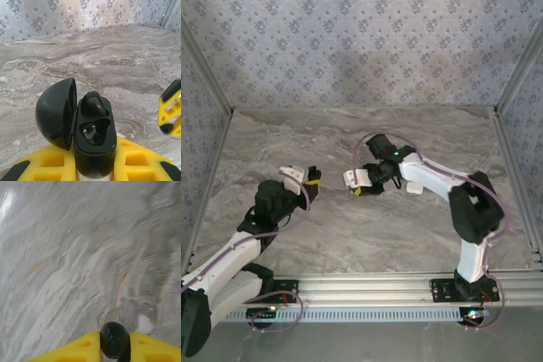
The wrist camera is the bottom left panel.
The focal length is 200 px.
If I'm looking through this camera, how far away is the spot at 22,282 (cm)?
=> roughly 18.0cm
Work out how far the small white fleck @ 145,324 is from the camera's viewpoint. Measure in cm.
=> roughly 18.4cm
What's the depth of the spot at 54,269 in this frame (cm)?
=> roughly 18.4cm
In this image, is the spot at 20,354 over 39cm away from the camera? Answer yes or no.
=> no
